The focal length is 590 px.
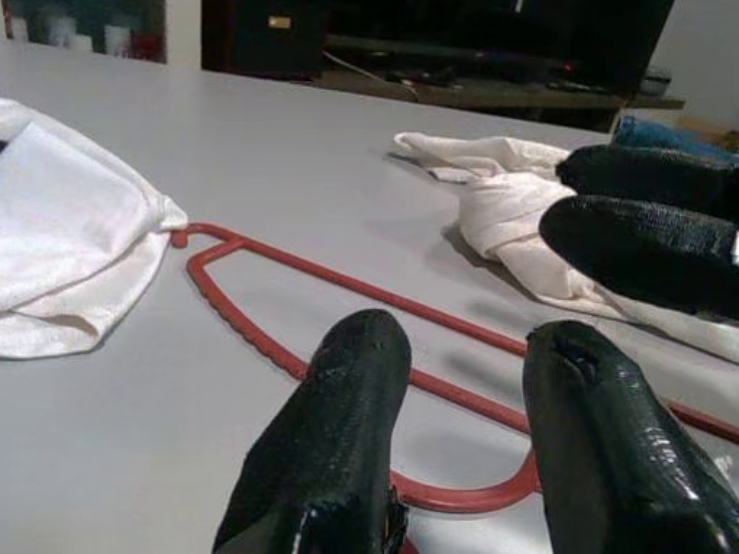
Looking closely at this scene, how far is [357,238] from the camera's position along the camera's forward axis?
13.95 inches

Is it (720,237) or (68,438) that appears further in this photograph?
(68,438)

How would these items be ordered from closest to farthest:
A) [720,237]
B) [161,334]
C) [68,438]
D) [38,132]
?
1. [720,237]
2. [68,438]
3. [161,334]
4. [38,132]

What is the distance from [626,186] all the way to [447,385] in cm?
10.0

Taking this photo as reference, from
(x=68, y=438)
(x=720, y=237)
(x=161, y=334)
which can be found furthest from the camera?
(x=161, y=334)

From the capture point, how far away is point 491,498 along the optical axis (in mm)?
178

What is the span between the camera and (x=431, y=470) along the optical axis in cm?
18.7

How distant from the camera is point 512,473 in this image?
0.190m

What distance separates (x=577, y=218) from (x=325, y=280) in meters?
0.159

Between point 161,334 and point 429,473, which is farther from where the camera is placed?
point 161,334

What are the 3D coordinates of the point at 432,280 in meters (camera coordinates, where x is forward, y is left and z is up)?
(0.317, -0.034, -0.002)

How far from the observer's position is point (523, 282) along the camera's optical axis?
1.062 ft

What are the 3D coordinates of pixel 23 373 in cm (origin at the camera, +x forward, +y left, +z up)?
(20.5, 11.6, -3.3)

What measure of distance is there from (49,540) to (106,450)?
32 mm

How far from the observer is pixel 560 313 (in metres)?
0.303

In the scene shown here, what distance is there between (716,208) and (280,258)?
0.662ft

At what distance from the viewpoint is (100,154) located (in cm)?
33.3

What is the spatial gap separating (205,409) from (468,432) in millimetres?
91

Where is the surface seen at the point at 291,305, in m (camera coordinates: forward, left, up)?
(0.272, 0.035, -0.013)

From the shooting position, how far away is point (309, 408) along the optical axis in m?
0.072

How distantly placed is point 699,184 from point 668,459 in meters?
0.167

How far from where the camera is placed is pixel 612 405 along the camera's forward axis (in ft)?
0.222

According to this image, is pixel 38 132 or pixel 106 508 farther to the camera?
pixel 38 132
